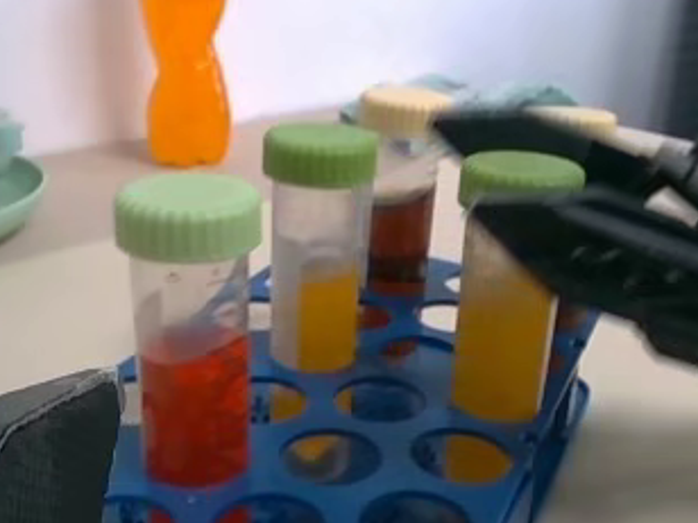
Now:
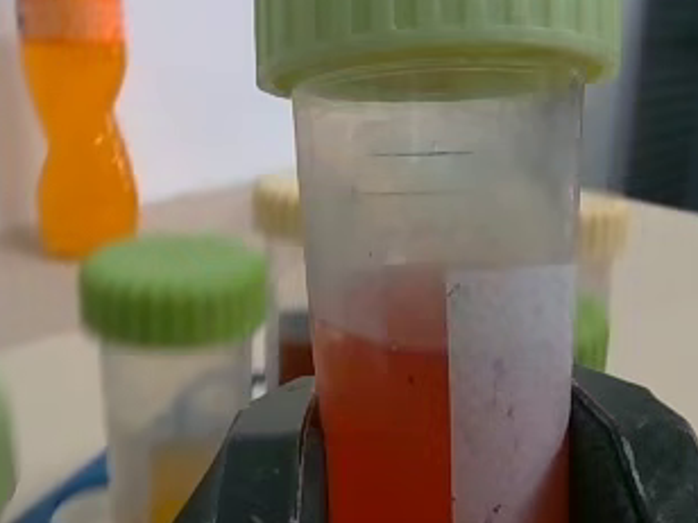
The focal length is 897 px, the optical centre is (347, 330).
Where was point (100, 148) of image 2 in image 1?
[202, 73]
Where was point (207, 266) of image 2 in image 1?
[343, 139]
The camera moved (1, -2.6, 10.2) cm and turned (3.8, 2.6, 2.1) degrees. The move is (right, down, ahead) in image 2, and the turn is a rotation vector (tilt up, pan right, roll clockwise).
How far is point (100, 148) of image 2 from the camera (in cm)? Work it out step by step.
Match in image 1: (202, 73)
Lens distortion: small
Corrected for the turn = (202, 73) rotated by (-3.8, -2.6, -2.1) degrees = (154, 141)
Disparity in x = 154 − 100 = 54 px
Pixels from centre = 154 − 347 = -193 px
Depth = (focal length × move right − pixels from centre × move ahead) / disparity = (897 × 1 − (-193) × 10.2) / 54 = (897 − (-1968.6)) / 54 = 2865.6 / 54 = 53.1 cm
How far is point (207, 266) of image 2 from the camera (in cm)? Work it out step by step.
Match in image 1: (343, 139)
Lens distortion: small
Corrected for the turn = (343, 139) rotated by (-3.8, -2.6, -2.1) degrees = (297, 201)
Disparity in x = 297 − 207 = 90 px
Pixels from centre = 297 − 347 = -50 px
Depth = (focal length × move right − pixels from centre × move ahead) / disparity = (897 × 1 − (-50) × 10.2) / 90 = (897 − (-510)) / 90 = 1407 / 90 = 15.6 cm
